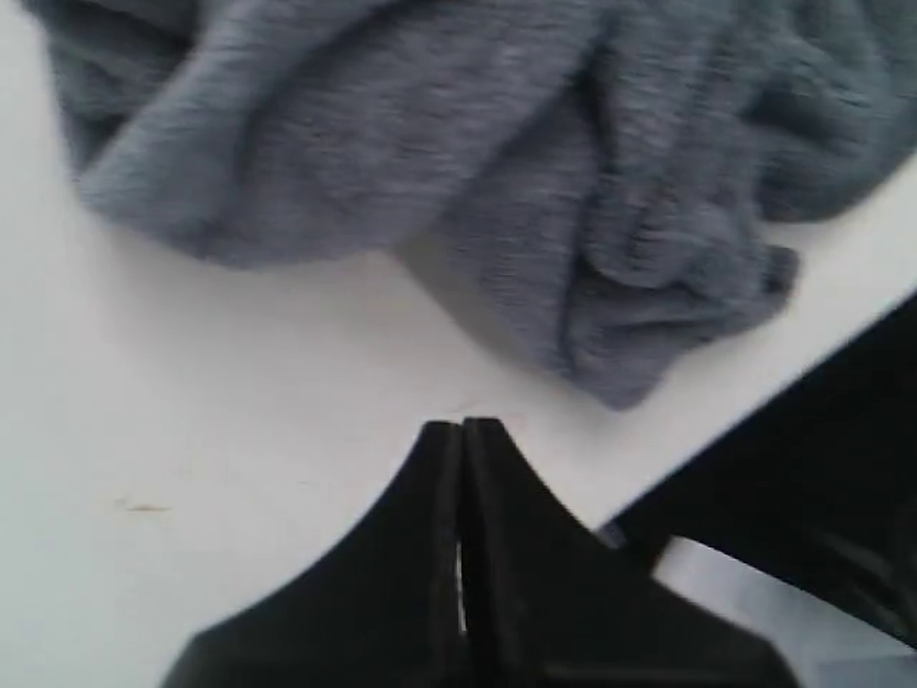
Measured from the fingertips in the gripper frame, the towel seen at column 596, row 154 lies 36 mm to the right, 45 mm up and 89 mm forward.
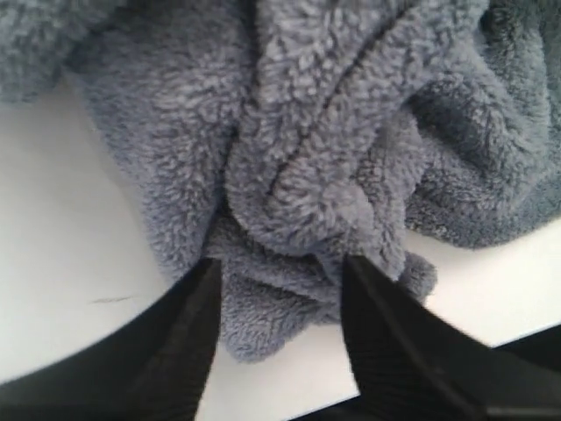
Measured from the fingertips in the gripper frame, the towel seen at column 283, row 135 lies 1 mm to the left, 49 mm up and 4 mm back.
